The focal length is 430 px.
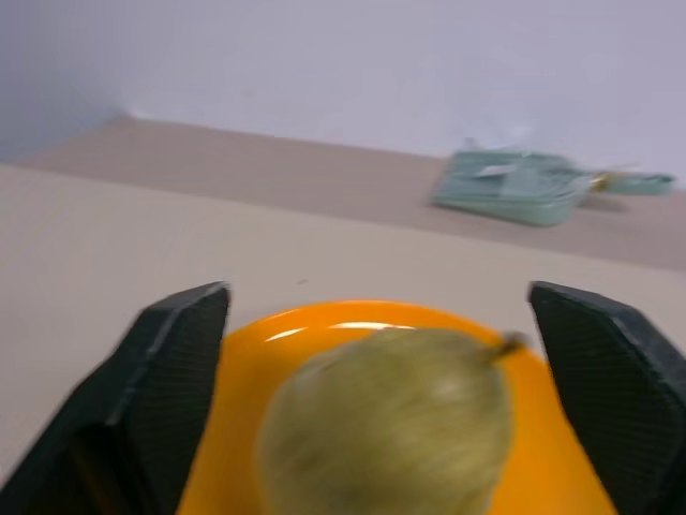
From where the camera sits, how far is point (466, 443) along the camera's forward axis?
0.313 feet

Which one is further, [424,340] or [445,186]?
[445,186]

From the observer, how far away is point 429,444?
9.4cm

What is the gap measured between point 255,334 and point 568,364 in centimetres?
14.3

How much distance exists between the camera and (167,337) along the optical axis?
6.7 centimetres

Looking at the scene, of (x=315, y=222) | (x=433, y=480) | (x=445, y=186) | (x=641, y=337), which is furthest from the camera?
(x=445, y=186)

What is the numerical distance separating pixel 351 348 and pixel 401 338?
16mm

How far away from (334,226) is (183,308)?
0.875 ft

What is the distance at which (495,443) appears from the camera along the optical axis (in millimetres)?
99

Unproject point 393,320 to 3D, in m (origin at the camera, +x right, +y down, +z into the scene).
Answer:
(0.026, 0.031, 0.217)

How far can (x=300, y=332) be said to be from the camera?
208mm

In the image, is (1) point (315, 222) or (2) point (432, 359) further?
(1) point (315, 222)

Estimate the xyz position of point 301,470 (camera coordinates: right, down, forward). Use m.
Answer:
(-0.010, 0.054, 0.107)

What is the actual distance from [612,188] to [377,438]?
1.232 ft

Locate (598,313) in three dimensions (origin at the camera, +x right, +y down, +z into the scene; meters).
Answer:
(0.045, 0.010, 0.074)

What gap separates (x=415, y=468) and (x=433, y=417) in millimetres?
11

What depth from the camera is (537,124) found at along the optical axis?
1.491 feet

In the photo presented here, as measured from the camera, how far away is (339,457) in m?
0.100

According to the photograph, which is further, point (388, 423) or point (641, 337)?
point (388, 423)

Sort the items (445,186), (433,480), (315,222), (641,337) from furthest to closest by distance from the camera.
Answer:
(445,186), (315,222), (433,480), (641,337)

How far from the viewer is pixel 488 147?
47.6 centimetres

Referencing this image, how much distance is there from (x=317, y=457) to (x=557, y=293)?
0.068 metres

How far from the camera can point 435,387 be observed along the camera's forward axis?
98mm
